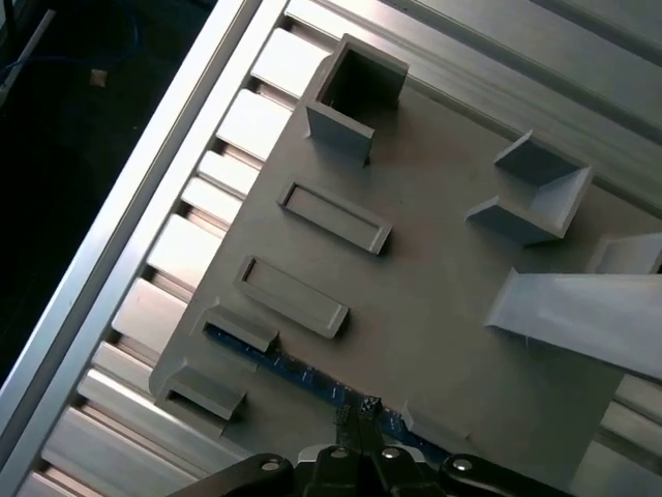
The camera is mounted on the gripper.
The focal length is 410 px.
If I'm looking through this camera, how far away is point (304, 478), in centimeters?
Roughly 10.9cm from the viewpoint.

